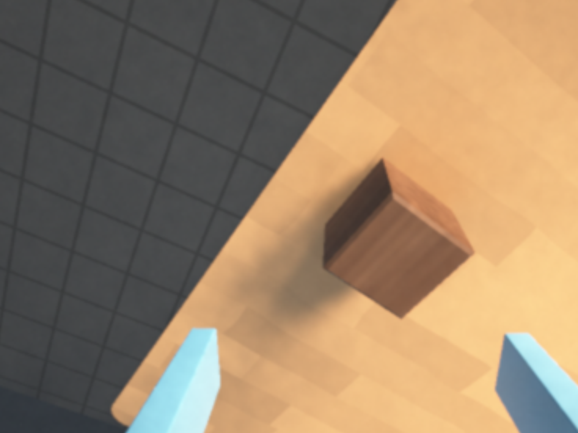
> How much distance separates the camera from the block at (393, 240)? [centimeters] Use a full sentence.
The camera is separated from the block at (393, 240) by 12 cm.
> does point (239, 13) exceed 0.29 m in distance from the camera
no
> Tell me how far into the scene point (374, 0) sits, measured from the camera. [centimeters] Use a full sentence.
The range from the camera to point (374, 0) is 12 cm.
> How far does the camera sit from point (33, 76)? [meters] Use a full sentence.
The camera sees point (33, 76) at a depth of 0.14 m.
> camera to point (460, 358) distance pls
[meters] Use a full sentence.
The depth of point (460, 358) is 0.17 m.
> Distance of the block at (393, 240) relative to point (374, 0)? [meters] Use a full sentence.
The distance separating point (374, 0) and the block at (393, 240) is roughly 0.07 m.
